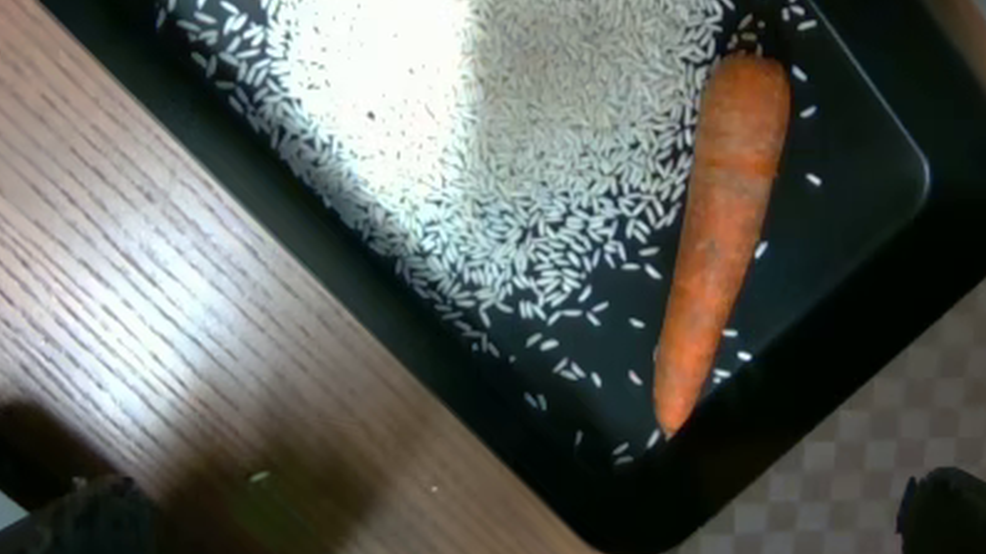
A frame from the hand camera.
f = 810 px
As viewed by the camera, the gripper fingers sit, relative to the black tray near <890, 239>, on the left.
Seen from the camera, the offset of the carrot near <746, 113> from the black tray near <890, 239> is 65 mm to the left, 40 mm up and 43 mm back.
